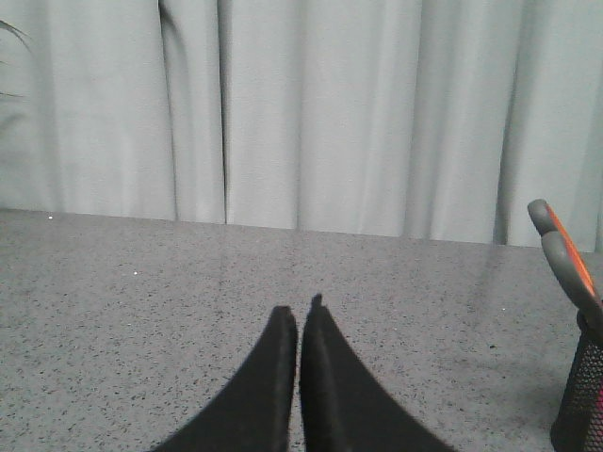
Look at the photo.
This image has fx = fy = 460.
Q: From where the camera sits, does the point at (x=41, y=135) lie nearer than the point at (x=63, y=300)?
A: no
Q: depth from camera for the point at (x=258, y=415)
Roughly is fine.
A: around 3 in
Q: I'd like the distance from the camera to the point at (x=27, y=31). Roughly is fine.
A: around 23 in
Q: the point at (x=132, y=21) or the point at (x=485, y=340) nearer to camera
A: the point at (x=485, y=340)
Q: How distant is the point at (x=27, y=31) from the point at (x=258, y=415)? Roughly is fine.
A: around 27 in
